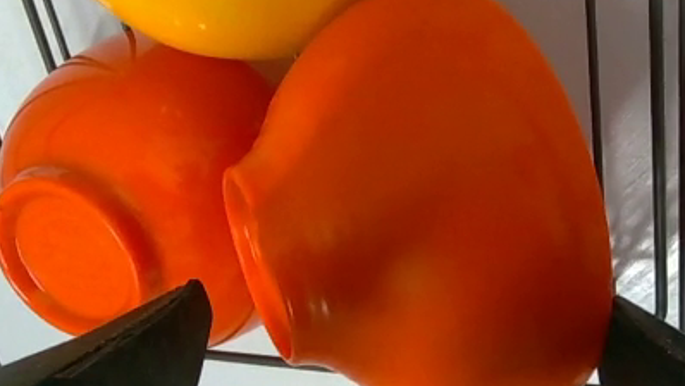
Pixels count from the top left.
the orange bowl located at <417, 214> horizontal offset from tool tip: 0.4 centimeters to the right
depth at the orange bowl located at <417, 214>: 13.2 centimeters
